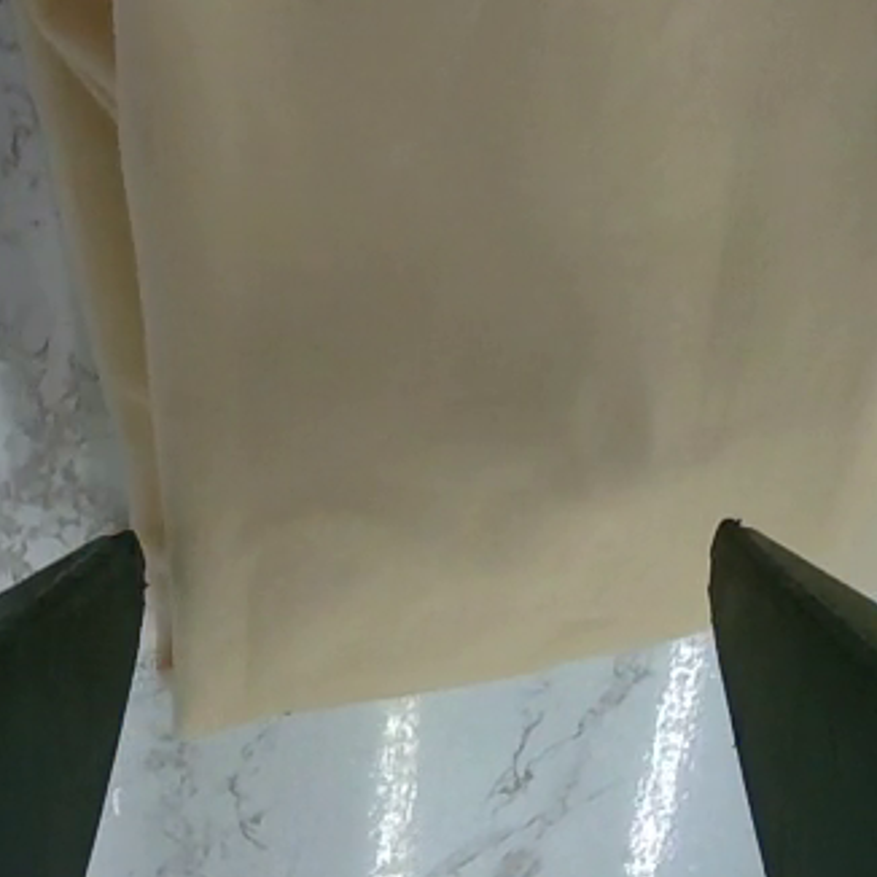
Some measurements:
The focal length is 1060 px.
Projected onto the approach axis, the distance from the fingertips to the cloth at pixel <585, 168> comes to 61 mm.
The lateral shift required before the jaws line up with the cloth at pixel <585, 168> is 26 mm to the right.
